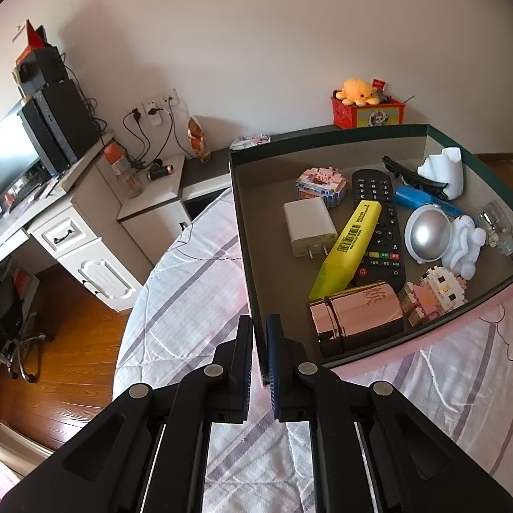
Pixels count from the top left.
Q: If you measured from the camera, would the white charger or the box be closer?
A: The box
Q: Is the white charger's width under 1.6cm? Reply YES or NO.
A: NO
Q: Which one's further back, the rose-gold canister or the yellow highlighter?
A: The yellow highlighter
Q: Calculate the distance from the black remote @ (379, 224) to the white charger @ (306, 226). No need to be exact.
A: 7cm
